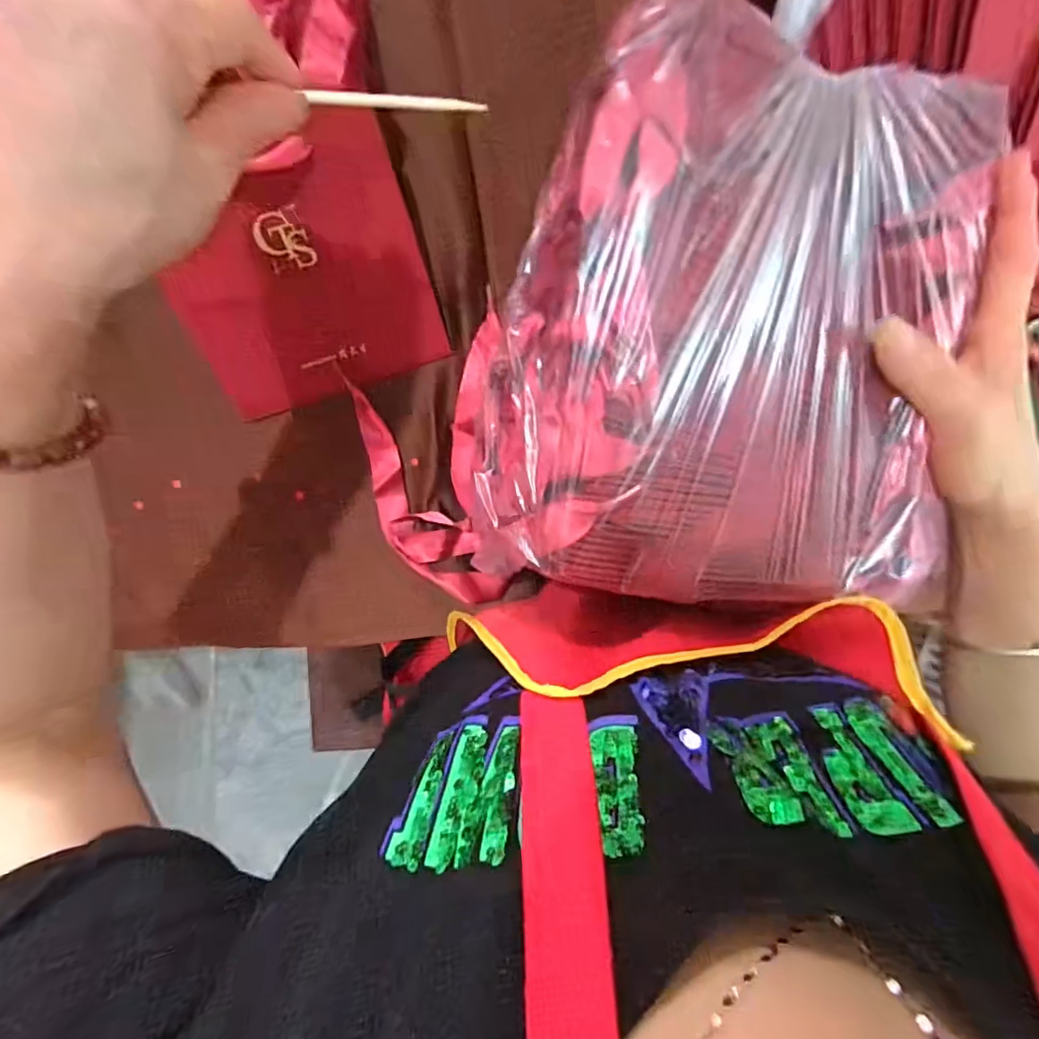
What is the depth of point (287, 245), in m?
0.301
